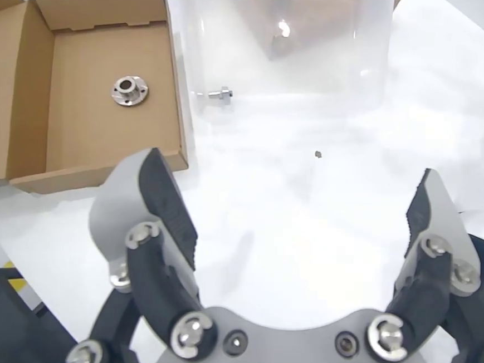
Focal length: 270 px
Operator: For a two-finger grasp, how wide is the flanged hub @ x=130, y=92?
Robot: 2.2 in.
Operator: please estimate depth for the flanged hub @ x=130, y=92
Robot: 16.5 in.
